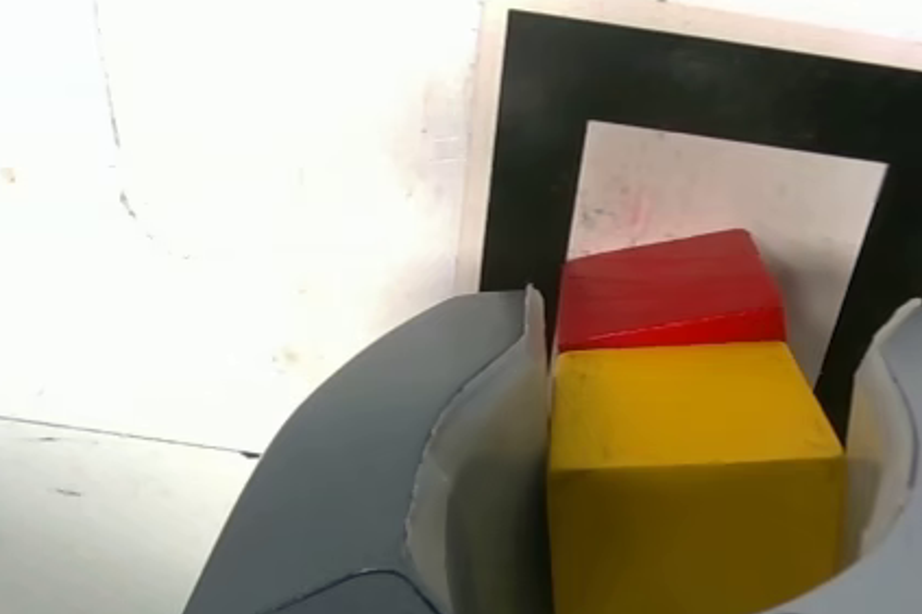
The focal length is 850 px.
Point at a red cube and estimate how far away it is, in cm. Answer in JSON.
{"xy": [705, 288], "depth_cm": 15.6}
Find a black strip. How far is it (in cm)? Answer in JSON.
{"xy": [574, 72], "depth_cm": 16.5}
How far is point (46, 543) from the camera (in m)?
0.23
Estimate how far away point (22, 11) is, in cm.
16.3
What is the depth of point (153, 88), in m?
0.17
